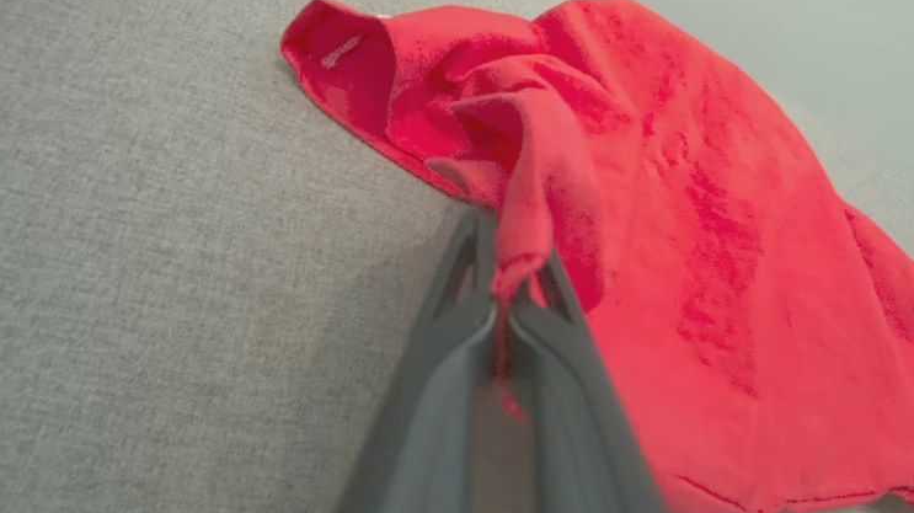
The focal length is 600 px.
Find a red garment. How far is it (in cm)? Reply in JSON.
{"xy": [812, 383], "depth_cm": 23.9}
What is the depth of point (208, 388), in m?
0.159
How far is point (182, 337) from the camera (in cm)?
16.3
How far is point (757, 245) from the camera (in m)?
0.255
